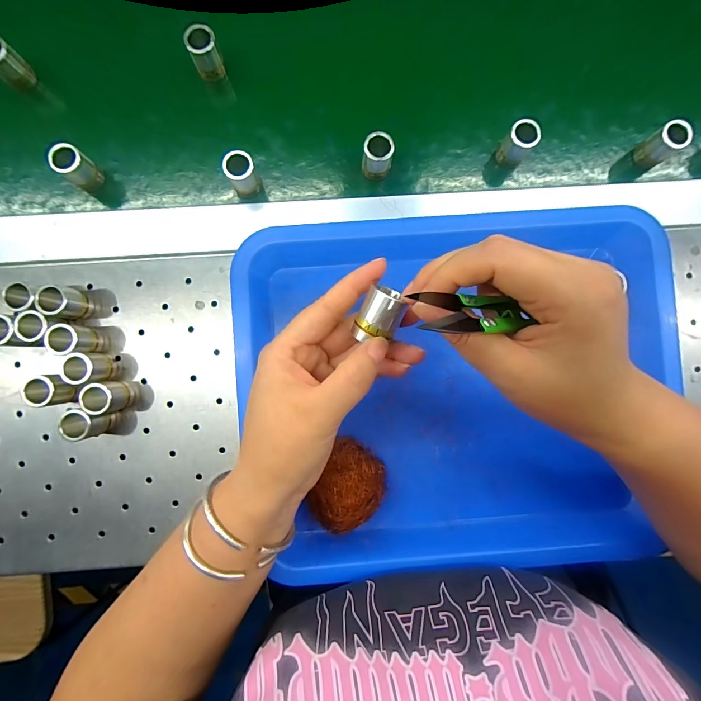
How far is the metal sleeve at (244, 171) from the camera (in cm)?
28.1
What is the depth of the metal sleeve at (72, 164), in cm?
27.7
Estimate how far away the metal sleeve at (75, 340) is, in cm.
26.7
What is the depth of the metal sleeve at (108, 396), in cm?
26.6
